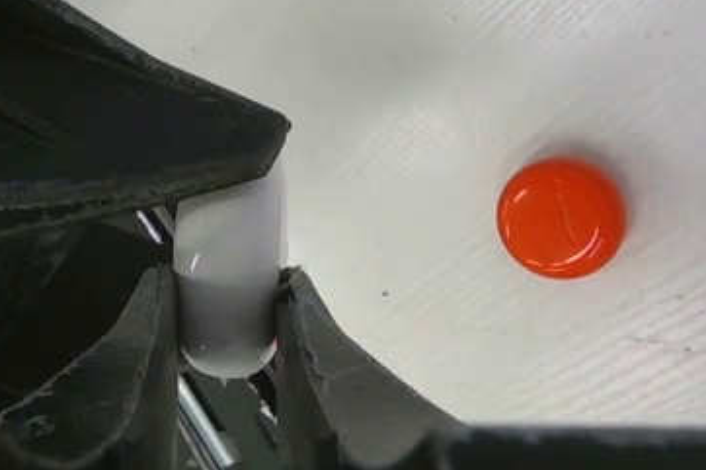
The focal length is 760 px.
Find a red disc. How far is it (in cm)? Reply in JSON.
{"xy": [560, 209], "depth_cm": 29.7}
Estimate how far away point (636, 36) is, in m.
0.285
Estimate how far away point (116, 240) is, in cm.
19.9
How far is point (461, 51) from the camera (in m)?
0.328
